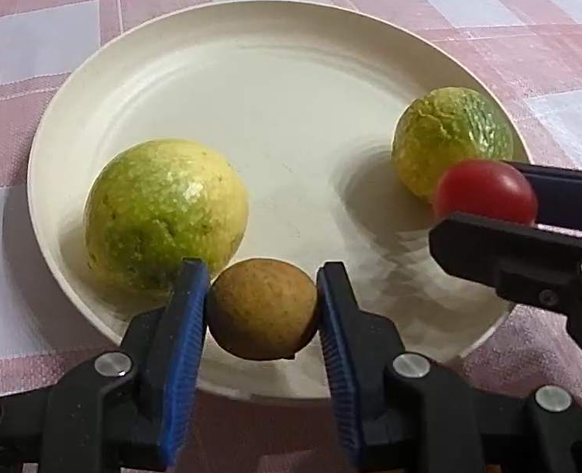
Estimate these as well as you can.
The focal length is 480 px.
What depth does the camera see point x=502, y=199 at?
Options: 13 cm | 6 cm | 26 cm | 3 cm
13 cm

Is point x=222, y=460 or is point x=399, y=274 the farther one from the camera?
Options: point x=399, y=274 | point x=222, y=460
point x=399, y=274

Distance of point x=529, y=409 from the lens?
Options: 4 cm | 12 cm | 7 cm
7 cm

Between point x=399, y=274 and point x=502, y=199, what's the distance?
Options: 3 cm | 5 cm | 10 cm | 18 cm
5 cm

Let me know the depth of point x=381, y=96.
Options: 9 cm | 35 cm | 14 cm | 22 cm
22 cm

